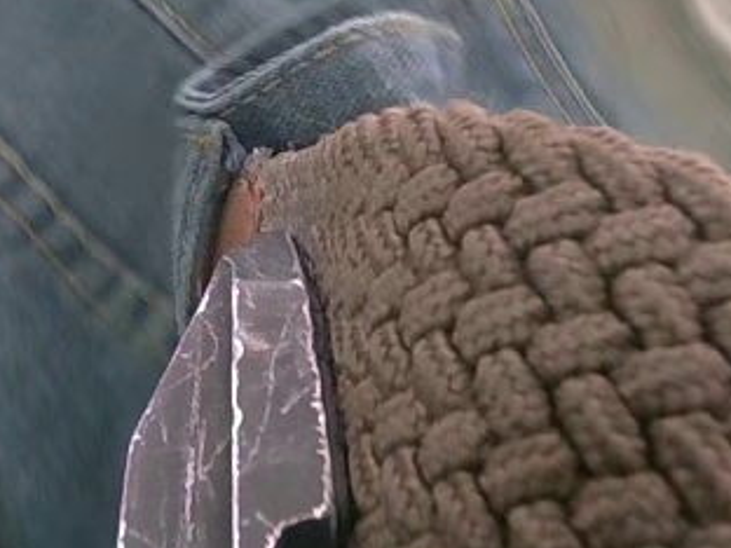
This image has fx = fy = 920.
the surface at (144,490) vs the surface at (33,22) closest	The surface at (144,490).
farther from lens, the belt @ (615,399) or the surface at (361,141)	The surface at (361,141).
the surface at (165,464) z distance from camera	7 centimeters.
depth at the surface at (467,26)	21 centimeters.
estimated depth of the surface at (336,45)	13 centimeters.
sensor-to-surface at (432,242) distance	7 centimeters.
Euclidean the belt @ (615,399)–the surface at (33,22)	15 centimeters.
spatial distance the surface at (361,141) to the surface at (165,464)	4 centimeters.
